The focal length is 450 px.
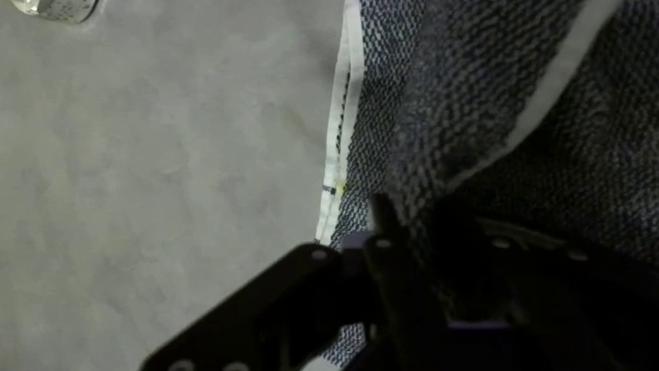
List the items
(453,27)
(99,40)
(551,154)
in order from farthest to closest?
(99,40) → (551,154) → (453,27)

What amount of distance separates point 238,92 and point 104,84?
15.4cm

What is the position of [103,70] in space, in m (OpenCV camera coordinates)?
(-0.202, -0.103, 0.402)

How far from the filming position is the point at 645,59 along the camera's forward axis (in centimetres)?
17.2

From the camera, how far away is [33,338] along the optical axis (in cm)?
50.6

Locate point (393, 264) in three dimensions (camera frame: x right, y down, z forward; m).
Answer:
(0.016, 0.020, 0.115)

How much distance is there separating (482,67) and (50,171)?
0.458 m

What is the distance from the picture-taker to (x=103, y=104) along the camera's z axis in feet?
1.335

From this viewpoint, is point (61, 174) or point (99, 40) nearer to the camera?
point (99, 40)

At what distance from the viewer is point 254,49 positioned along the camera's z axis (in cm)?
32.1

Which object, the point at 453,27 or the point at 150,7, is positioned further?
the point at 150,7

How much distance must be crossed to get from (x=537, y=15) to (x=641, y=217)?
0.103 meters

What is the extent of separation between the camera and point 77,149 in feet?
1.420

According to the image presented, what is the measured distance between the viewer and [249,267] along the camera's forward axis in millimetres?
345

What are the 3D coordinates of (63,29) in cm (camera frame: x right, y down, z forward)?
(-25.0, -14.7, 42.3)

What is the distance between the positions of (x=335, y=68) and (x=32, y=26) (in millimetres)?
345

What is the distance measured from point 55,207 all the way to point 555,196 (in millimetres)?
460

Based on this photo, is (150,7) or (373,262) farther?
(150,7)

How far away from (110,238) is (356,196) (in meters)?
0.267

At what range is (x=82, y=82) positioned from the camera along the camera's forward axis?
41.8cm

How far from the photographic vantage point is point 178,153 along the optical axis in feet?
1.209

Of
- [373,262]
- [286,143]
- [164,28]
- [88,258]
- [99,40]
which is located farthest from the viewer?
[88,258]

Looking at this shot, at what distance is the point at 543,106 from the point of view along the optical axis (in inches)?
5.72
